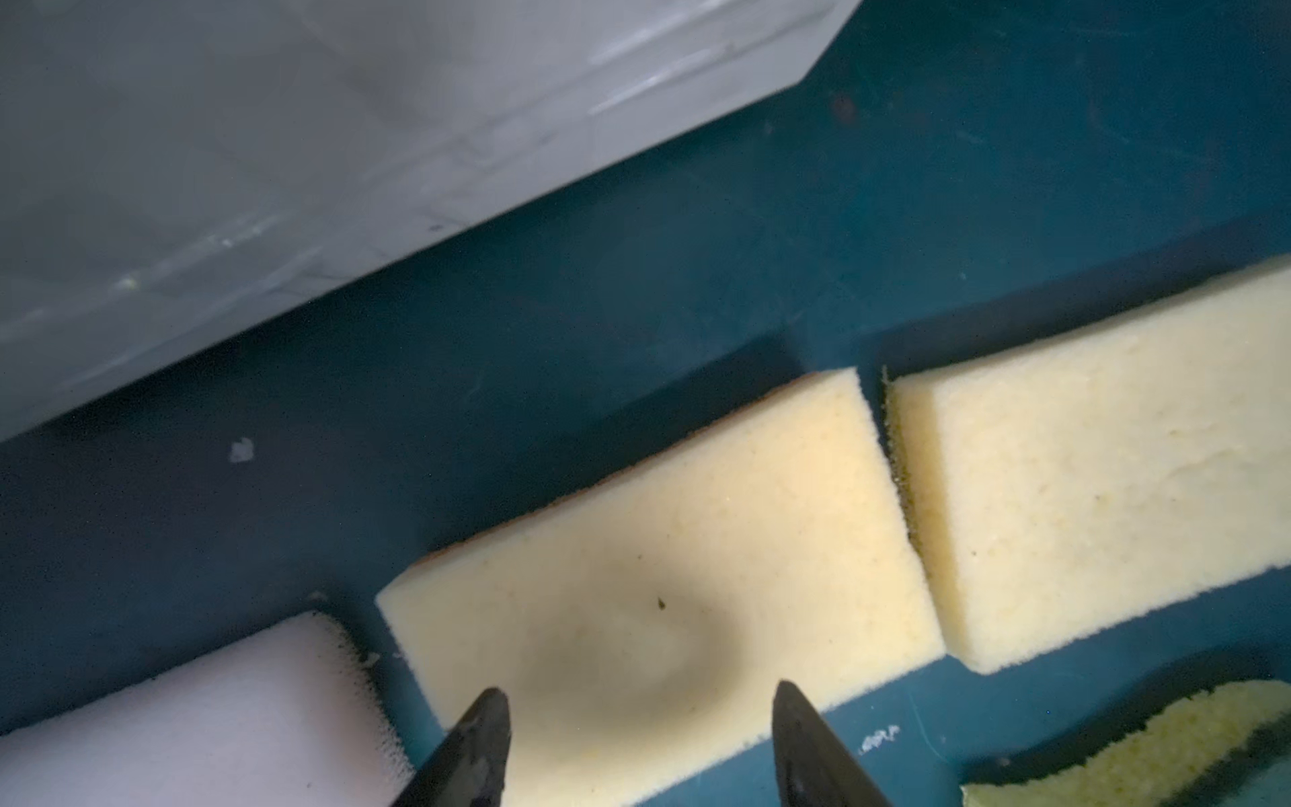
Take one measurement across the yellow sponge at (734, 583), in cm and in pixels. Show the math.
Physical size ≈ 11.3 cm
Edge pixels: (440, 724), (897, 505)
Apparent size = √((897 - 440)² + (724 - 505)²) = 507 px
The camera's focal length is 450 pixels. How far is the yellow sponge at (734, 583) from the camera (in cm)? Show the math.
Depth = focal length · physical size / apparent size = 450 · 11.3 / 507 = 10.0 cm
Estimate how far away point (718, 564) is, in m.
0.10
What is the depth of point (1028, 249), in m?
0.12
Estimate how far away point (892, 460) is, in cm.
11.8
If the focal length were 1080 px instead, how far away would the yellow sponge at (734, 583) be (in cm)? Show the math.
Depth = focal length · physical size / apparent size = 1080 · 11.3 / 507 = 24.1 cm
